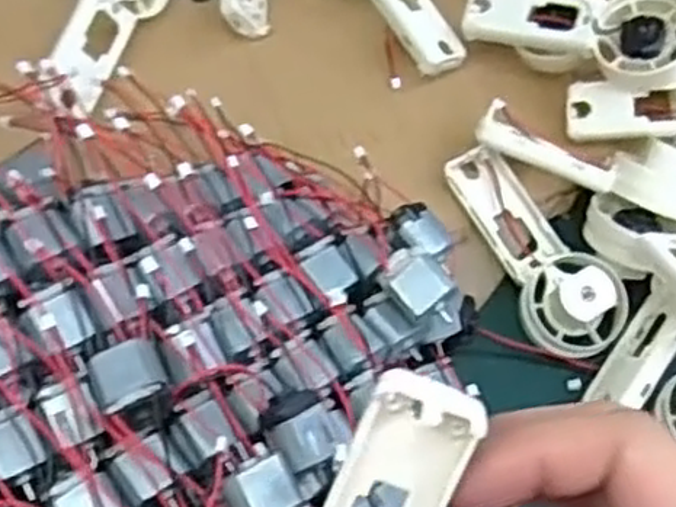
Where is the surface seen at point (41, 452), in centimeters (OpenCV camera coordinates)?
(-8.4, 5.6, 28.1)

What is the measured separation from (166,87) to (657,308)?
0.220 m

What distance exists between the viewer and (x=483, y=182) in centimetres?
40.0

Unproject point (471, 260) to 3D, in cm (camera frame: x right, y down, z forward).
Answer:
(5.4, 0.3, 39.5)

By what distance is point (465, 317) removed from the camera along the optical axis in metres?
0.376

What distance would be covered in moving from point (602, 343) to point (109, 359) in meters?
0.191

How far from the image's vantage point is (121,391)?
27.6 cm

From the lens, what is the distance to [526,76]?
0.428m

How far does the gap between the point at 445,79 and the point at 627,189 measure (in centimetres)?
9.4

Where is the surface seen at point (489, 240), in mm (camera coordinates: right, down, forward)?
(61, -5, 392)

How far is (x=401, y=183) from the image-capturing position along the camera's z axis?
403mm

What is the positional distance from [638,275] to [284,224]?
13.9cm

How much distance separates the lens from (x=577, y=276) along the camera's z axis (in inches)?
14.57

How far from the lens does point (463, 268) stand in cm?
39.5

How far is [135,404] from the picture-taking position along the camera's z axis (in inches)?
10.80

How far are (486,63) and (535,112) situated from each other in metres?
0.034

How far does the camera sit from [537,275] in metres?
0.381

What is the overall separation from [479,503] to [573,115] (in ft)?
0.761
